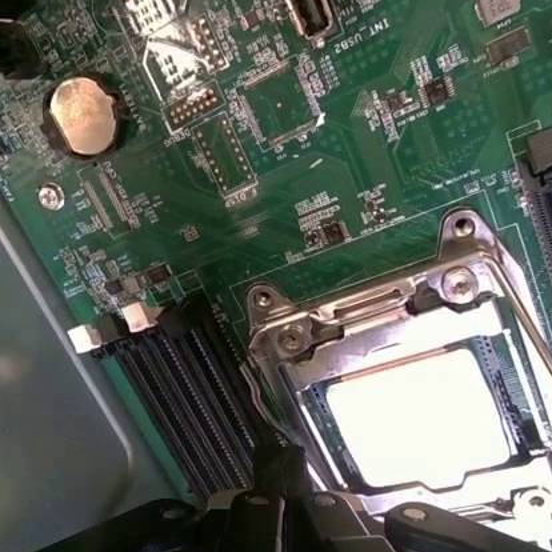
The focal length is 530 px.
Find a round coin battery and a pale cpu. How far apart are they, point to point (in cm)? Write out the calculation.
Round coin battery: at (83, 116), depth ≈ 13.8 cm
Pale cpu: at (422, 418), depth ≈ 14.5 cm
Gap in the image plane ≈ 12.3 cm
Depth gap = 14.5 - 13.8 = 0.7 cm
Straight-line distance = √(gap in the image plane² + depth gap²) = √(12.3² + 0.7²) = 12.3 cm
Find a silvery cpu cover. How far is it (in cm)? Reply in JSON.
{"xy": [408, 316], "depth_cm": 13.5}
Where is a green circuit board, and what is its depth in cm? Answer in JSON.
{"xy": [343, 147], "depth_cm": 12.9}
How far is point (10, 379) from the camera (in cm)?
14.6
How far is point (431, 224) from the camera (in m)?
0.131
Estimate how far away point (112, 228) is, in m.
0.155
